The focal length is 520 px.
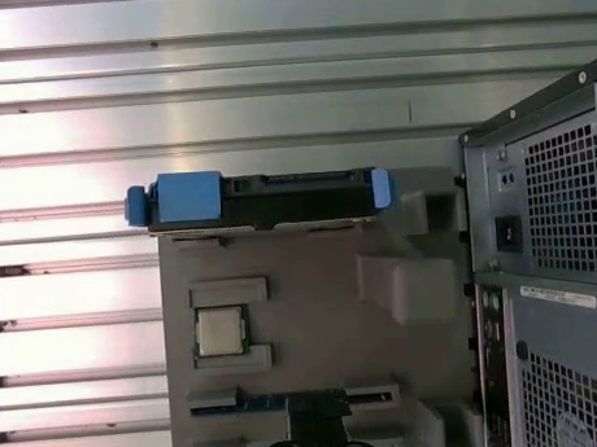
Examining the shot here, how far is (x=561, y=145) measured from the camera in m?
0.282

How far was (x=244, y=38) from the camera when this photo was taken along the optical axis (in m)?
0.384

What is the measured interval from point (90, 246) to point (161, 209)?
183 millimetres

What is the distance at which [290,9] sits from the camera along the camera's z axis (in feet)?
1.265

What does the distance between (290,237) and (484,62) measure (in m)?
0.199

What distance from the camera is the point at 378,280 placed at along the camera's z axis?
311mm

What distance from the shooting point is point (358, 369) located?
371 millimetres

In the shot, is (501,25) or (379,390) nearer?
(379,390)

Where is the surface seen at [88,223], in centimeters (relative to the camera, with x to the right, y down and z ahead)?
(-15.4, 0.0, 37.1)

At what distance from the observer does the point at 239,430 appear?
1.191 ft

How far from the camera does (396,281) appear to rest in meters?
0.238

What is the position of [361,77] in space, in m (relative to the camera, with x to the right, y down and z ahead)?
(0.047, -0.110, 0.387)

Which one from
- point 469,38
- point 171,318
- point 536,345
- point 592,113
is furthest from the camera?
point 469,38

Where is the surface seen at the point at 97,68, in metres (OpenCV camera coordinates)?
(-0.150, -0.116, 0.377)

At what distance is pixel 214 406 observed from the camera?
0.342 meters

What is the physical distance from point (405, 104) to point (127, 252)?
233 millimetres

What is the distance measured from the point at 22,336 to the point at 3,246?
6.7 centimetres

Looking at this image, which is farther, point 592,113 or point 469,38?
point 469,38

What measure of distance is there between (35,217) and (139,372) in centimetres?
13.7

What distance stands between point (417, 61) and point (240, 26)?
0.135 meters

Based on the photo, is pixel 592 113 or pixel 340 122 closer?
pixel 592 113

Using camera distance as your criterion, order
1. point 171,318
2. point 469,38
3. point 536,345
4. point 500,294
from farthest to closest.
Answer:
point 469,38, point 171,318, point 500,294, point 536,345

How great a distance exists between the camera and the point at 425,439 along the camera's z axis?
14.17 inches
